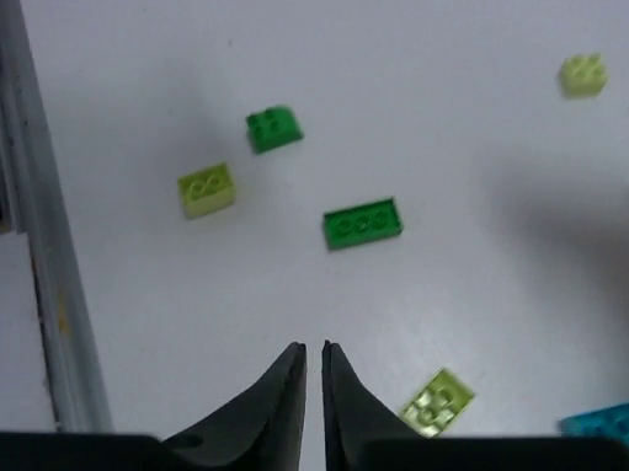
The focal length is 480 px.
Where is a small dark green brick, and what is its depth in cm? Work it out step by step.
Position in the image: (366, 223)
Edge pixels: (325, 232), (397, 216)
Size in pixels = √((397 - 325)² + (232 - 216)²) = 74 px
Physical size ≈ 6.3 cm
Depth = focal length × physical size / size in pixels = 480 × 6.3 / 74 = 40.9 cm
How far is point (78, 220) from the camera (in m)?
0.448
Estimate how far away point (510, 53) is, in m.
0.483
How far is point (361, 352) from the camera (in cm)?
38.2
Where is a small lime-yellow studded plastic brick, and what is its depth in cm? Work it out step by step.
Position in the image: (582, 75)
Edge pixels: (581, 56), (586, 96)
Size in pixels = √((586 - 581)² + (96 - 56)²) = 40 px
Physical size ≈ 3.7 cm
Depth = focal length × physical size / size in pixels = 480 × 3.7 / 40 = 44.4 cm
